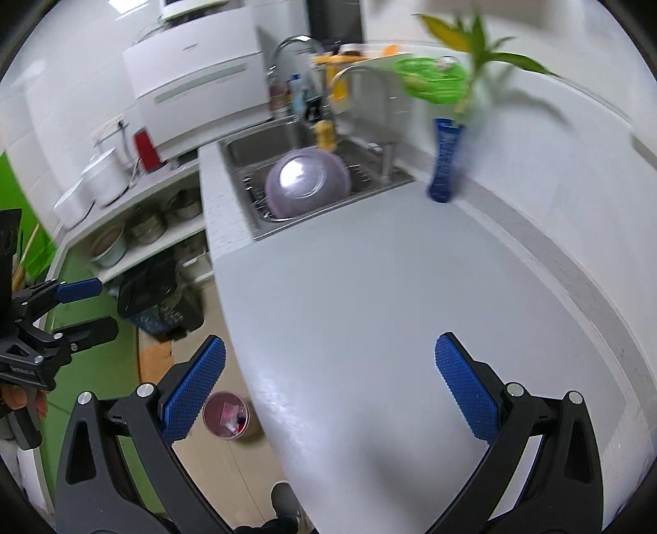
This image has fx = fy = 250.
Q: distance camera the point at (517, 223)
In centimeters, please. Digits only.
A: 38.8
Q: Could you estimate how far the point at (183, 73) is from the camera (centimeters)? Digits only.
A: 64.3
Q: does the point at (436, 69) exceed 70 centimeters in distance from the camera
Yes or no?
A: No.
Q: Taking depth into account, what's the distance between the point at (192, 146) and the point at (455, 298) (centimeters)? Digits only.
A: 113.9
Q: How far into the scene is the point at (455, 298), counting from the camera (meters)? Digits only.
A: 0.349
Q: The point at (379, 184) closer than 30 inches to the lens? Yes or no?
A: Yes.
